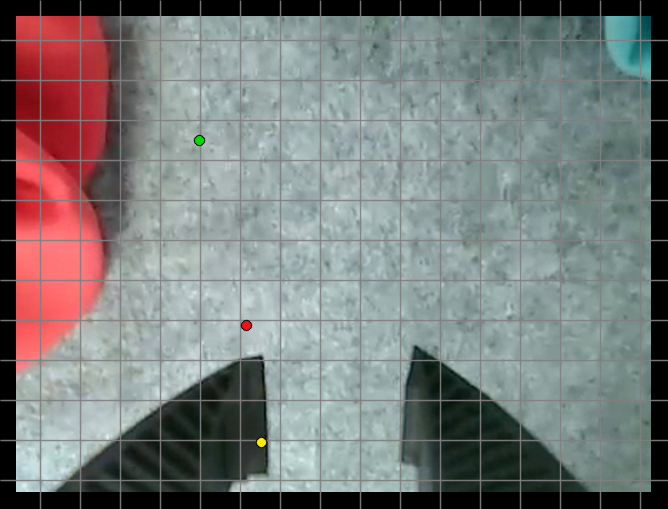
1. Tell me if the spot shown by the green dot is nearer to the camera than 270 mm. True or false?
True
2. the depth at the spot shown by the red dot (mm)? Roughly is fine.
210 mm
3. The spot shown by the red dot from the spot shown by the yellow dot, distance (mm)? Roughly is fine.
88 mm
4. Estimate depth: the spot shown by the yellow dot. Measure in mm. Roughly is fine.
124 mm
